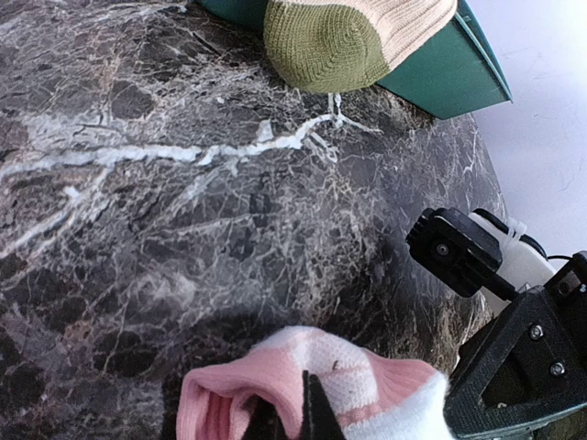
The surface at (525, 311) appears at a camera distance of 11.3 cm.
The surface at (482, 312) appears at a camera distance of 28.1 cm.
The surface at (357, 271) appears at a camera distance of 15.5 cm.
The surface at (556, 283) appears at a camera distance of 11.9 cm.
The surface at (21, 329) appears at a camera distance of 6.2 cm.
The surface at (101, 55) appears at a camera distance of 9.1 cm.
